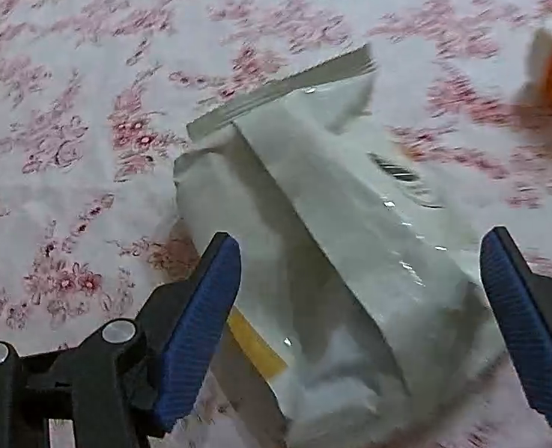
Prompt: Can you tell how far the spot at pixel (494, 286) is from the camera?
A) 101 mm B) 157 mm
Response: A) 101 mm

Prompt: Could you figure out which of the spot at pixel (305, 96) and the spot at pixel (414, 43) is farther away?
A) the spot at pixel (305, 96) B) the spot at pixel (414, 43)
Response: B) the spot at pixel (414, 43)

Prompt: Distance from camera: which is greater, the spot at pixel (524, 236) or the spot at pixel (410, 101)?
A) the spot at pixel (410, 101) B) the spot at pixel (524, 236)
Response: A) the spot at pixel (410, 101)

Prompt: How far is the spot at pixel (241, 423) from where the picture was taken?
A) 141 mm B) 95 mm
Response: A) 141 mm

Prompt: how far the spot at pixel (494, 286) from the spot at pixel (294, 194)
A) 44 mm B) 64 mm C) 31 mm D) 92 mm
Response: B) 64 mm

